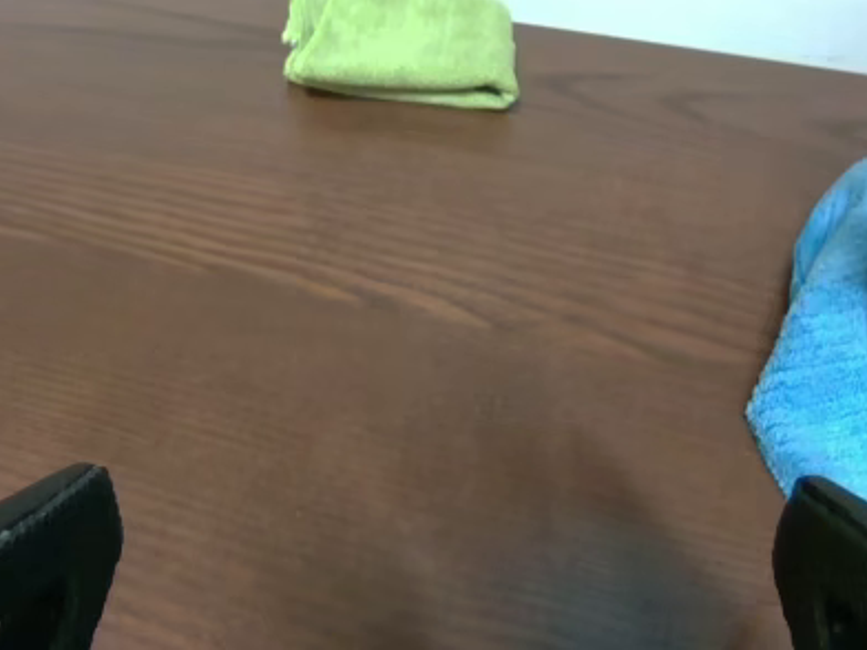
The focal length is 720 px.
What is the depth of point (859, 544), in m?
0.077
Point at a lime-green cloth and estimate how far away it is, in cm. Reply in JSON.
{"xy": [397, 40], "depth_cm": 47.3}
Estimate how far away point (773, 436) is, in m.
0.277
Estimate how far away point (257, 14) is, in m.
0.573
